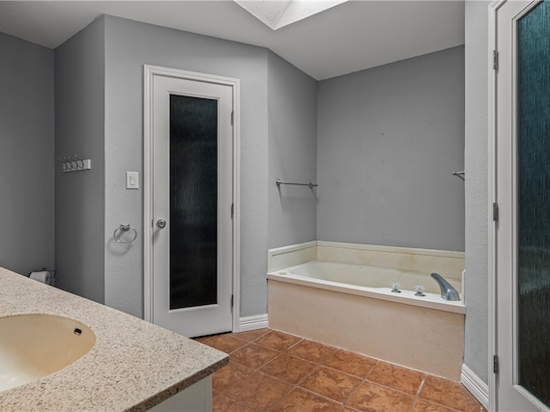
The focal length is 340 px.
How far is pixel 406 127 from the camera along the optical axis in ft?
10.2

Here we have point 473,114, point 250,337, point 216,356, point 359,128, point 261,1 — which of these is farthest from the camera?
point 359,128

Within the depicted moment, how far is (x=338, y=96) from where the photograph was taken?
353 centimetres

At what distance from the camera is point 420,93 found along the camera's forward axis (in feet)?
9.93

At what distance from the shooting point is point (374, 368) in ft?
7.20

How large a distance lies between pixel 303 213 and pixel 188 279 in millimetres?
1332

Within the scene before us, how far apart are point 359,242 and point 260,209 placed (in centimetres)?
115

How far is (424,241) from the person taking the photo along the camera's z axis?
301 cm

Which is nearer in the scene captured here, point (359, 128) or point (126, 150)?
point (126, 150)

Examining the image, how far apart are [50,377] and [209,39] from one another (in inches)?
106

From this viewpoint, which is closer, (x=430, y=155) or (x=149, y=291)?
(x=149, y=291)

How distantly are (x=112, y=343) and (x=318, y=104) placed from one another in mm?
3405

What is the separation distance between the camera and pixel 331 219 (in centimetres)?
359

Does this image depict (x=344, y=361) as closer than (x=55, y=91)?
Yes

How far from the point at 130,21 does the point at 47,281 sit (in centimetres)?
218

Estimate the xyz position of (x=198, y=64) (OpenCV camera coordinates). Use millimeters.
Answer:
(-599, -1116, 2666)

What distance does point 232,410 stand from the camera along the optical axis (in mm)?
1742

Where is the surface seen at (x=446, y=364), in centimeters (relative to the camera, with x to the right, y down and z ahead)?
(104, 97, 205)

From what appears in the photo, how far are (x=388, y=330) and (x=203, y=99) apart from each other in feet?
7.17

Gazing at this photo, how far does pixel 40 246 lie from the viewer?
9.52 ft

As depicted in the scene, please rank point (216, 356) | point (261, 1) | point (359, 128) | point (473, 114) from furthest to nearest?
point (359, 128) > point (261, 1) > point (473, 114) > point (216, 356)

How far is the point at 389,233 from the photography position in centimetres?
321

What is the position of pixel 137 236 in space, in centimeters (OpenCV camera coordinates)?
(-101, 23, 250)
